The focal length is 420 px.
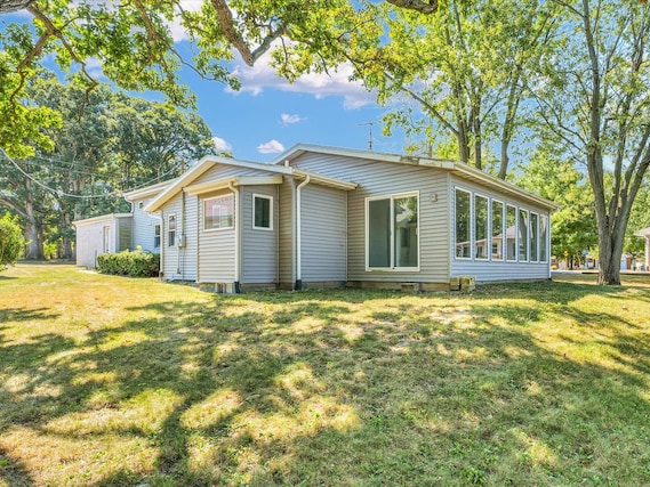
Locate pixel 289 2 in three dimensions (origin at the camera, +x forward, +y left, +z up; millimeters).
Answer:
(7294, 620, 4224)

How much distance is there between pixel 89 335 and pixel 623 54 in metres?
17.1

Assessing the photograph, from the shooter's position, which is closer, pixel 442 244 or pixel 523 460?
pixel 523 460

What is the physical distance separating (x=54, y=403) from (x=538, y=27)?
1778 centimetres

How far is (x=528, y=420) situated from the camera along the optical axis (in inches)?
122

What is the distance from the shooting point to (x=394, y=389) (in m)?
3.55

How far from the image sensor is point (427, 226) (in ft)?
31.6

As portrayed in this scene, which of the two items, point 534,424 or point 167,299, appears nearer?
point 534,424

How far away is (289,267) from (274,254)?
525mm

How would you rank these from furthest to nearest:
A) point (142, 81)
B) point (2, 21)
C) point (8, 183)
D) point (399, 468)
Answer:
point (8, 183), point (142, 81), point (2, 21), point (399, 468)

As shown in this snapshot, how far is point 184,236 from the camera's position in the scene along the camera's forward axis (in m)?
12.2

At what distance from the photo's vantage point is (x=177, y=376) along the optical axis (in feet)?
13.0

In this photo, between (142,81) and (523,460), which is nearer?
(523,460)

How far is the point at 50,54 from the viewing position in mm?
8712

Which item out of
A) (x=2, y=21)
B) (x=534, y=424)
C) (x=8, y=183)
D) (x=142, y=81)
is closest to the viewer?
(x=534, y=424)

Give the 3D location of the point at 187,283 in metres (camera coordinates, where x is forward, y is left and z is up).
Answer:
(12.32, 4.05, -1.18)

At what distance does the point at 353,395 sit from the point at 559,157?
15081 millimetres

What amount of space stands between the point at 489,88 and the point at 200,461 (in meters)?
17.1

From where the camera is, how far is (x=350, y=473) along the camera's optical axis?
2464 millimetres

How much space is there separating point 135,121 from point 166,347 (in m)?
28.9

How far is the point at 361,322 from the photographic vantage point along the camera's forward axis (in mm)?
5727

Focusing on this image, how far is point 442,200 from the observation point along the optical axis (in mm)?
9396

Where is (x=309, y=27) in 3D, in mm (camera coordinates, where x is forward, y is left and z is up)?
(7596, 292, 3942)
